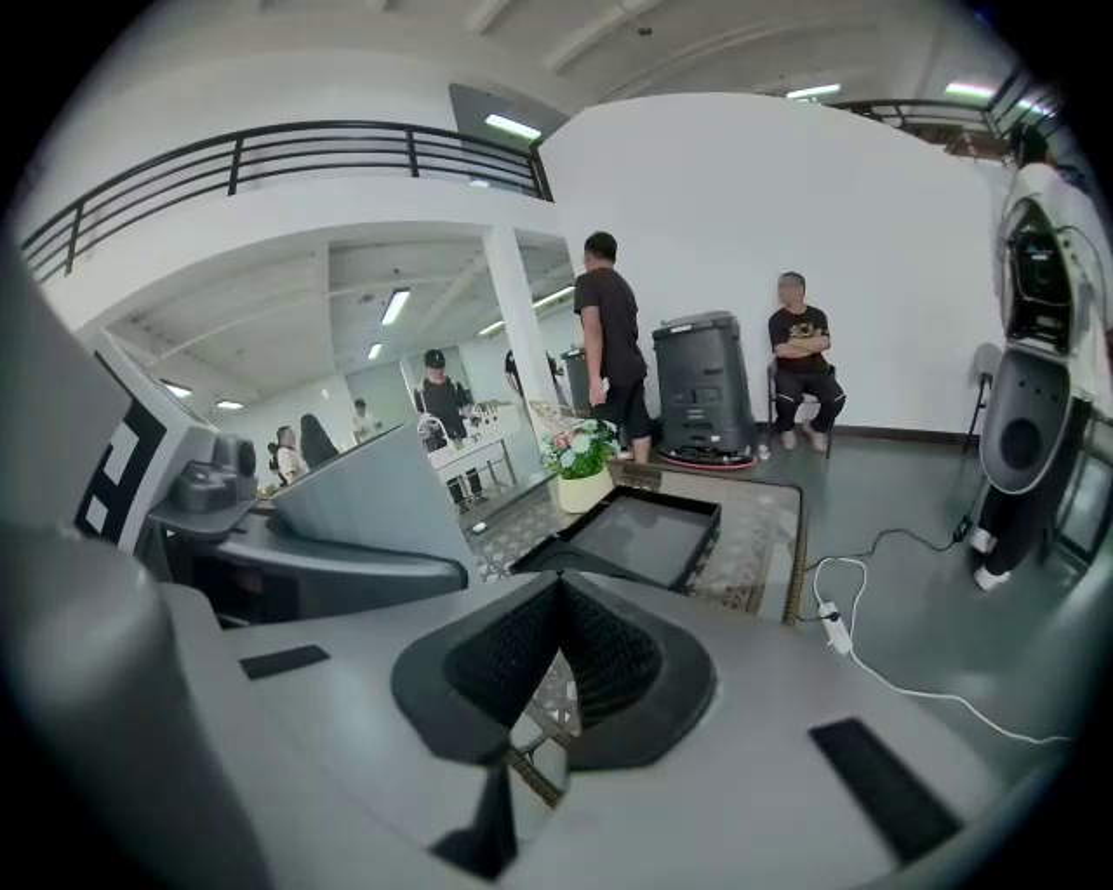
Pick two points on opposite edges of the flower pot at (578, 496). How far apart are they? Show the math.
Real size ≈ 11.6 cm
Opposite edges: (559, 498), (612, 486)
Size in the image = √((612 - 559)² + (498 - 486)²) = 54 px
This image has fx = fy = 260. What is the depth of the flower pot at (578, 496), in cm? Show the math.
Distance = focal length × real size / size in the image = 260 × 11.6 / 54 = 55.9 cm
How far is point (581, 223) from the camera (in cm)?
233.4
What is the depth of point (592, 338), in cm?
134.7
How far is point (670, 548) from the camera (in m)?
0.39
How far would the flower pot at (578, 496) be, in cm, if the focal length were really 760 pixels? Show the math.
Distance = focal length × real size / size in the image = 760 × 11.6 / 54 = 163.3 cm
